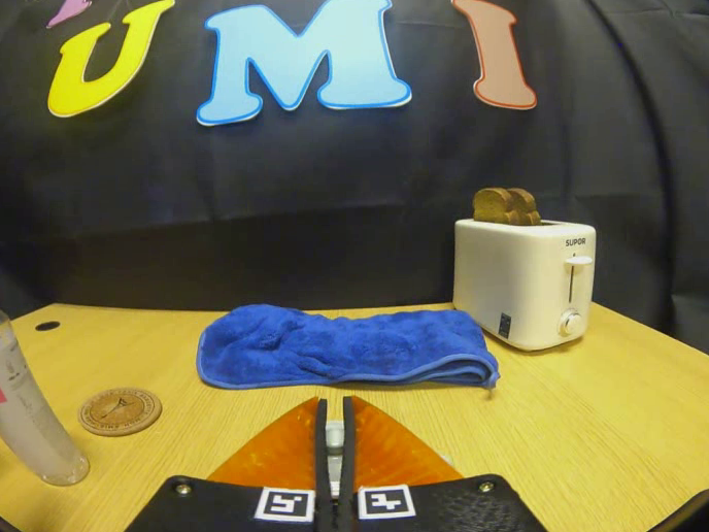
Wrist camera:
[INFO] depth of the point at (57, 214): 19.0in
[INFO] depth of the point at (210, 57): 18.6in
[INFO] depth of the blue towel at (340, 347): 13.7in
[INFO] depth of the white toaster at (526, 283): 13.2in
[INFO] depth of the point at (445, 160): 21.9in
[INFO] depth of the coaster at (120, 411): 8.7in
